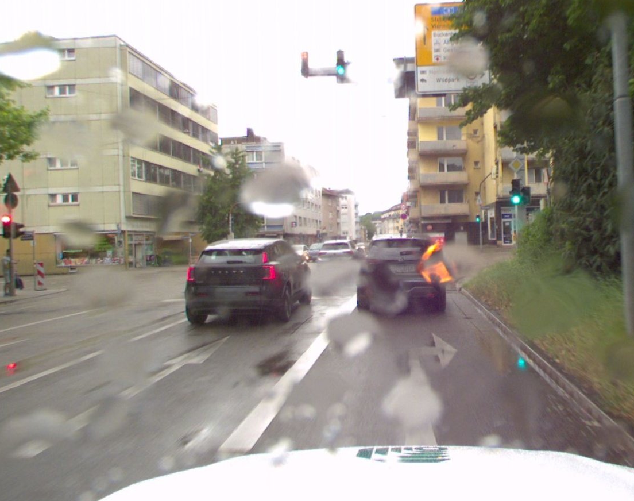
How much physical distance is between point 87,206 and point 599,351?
1929 inches

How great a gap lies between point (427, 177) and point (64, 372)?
45580 mm

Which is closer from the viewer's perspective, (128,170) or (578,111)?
(578,111)

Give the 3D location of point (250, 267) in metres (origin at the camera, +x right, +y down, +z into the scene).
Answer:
(-1.07, 0.28, 9.75)

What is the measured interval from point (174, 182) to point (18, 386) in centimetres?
5593

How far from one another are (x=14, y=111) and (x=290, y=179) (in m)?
58.4

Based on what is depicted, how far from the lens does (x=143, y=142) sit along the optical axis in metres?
52.2

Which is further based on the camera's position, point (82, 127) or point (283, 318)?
point (82, 127)

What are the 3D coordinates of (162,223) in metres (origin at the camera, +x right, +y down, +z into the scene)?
(-14.46, -2.65, 56.44)

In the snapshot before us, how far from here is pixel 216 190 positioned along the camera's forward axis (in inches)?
2337

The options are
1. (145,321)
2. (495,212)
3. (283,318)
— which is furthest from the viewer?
(495,212)

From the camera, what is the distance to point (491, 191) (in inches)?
1827

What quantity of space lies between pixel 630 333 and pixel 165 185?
55.0 meters

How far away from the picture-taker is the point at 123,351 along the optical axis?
834 cm

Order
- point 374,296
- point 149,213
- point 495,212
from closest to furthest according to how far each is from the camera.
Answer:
1. point 374,296
2. point 495,212
3. point 149,213

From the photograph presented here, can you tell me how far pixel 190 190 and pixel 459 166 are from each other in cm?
2911

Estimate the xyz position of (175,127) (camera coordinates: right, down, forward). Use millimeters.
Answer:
(-13914, -12468, 59081)

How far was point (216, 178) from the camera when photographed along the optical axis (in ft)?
202

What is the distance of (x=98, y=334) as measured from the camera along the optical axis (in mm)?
10064

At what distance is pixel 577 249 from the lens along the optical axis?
8.62 meters

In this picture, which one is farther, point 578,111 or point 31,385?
point 578,111

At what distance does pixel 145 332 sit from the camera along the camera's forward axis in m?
9.87

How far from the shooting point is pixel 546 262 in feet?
36.9
